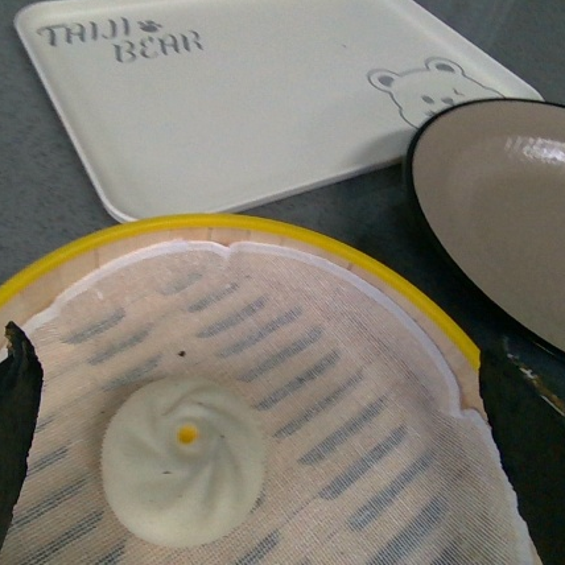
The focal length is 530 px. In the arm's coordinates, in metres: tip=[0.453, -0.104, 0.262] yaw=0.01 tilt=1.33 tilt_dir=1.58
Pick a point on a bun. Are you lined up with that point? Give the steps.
Bun: at (184, 460)
Going straight down, the gripper lands at: (220, 542)
Gap right in the image ≈ -0.013 m
Gap up in the image ≈ 0.020 m
Image right, in the arm's axes = (cos(yaw), sin(yaw)) = (cos(0.01), sin(0.01)) = (1.000, 0.010)
Image up, in the arm's axes = (-sin(yaw), cos(yaw)) = (-0.010, 1.000)
Move = gap right × image right + gap up × image up = -0.013 × (1.000, 0.010) + 0.020 × (-0.010, 1.000) = (-0.013, 0.020) m
Goal = tip + move = (0.453, -0.104) + (-0.013, 0.020) = (0.440, -0.084) m
Distance to move = √((-0.013)² + 0.020²) = 0.024 m
Lined up (within 0.02 m)? 0.024 ≥ 0.02, so no
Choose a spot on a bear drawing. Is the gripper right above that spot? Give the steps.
Bear drawing: at (434, 89)
Going straight down, the gripper lands at: (220, 542)
Gap right in the image ≈ 0.187 m
Gap up in the image ≈ 0.361 m
Image right, in the arm's axes = (cos(yaw), sin(yaw)) = (cos(0.01), sin(0.01)) = (1.000, 0.010)
Image up, in the arm's axes = (-sin(yaw), cos(yaw)) = (-0.010, 1.000)
Move = gap right × image right + gap up × image up = 0.187 × (1.000, 0.010) + 0.361 × (-0.010, 1.000) = (0.183, 0.363) m
Goal = tip + move = (0.453, -0.104) + (0.183, 0.363) = (0.636, 0.259) m
Distance to move = √(0.183² + 0.363²) = 0.407 m
Lined up (within 0.02 m)? 0.407 ≥ 0.02, so no
